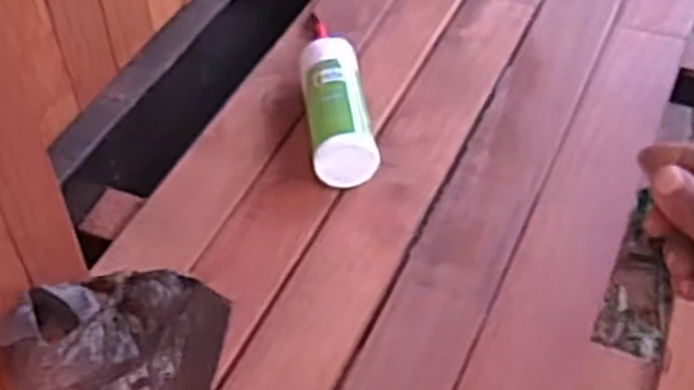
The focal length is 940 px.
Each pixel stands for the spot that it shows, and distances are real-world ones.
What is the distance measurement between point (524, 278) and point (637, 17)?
458 mm

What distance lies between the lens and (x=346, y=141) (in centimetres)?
95.3

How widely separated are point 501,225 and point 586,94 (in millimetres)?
234

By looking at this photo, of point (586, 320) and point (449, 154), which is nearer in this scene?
point (586, 320)

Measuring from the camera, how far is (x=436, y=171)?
98.2cm

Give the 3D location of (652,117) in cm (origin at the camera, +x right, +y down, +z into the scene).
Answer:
(33.1, -8.4, 103.7)

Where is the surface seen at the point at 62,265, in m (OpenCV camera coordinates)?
(-0.248, 0.062, 0.811)

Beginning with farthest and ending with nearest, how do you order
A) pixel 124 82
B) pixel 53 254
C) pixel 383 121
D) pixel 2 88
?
pixel 383 121
pixel 124 82
pixel 53 254
pixel 2 88

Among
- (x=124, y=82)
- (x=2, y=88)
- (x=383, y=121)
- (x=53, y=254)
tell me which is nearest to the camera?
(x=2, y=88)

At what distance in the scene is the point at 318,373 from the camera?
81.4 centimetres

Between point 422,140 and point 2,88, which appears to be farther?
point 422,140

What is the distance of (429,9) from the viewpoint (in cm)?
118.2

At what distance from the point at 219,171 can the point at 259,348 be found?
0.24 metres

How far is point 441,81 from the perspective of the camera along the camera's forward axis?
3.567 ft

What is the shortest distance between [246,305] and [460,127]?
12.65 inches

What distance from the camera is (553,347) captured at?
836 mm

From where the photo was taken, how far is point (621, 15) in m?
1.18

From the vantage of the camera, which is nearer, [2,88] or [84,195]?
[2,88]

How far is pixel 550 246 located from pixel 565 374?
5.51 inches

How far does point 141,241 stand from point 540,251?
0.39 meters

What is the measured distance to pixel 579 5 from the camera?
3.928ft

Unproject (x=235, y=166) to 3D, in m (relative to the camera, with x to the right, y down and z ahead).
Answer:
(-0.119, -0.031, 1.001)

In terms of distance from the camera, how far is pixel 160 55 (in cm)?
96.8
